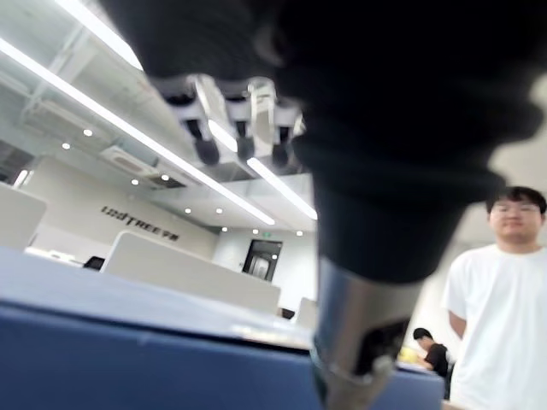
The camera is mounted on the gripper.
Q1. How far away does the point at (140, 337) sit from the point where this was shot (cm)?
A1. ~7.9 centimeters.

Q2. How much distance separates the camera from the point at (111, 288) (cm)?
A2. ~14.3 centimeters.

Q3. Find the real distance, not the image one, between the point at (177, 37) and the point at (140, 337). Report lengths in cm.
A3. ~8.2 centimeters.

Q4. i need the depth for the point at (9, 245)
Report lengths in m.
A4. ~0.770 meters.

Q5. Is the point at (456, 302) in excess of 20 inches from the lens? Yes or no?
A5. Yes.

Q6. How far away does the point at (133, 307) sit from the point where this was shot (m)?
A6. ~0.100 meters.

